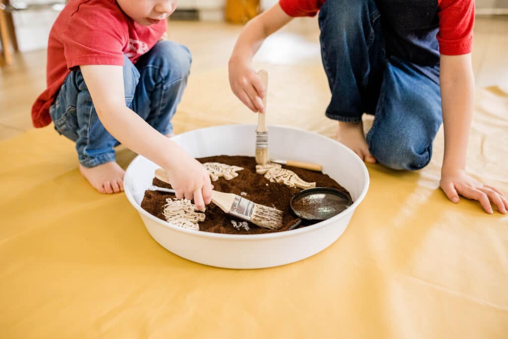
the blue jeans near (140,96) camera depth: 1.045m
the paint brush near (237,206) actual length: 0.206m
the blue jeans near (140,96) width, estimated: 0.276m
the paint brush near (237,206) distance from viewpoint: 0.829m
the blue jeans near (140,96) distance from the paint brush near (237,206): 0.350m
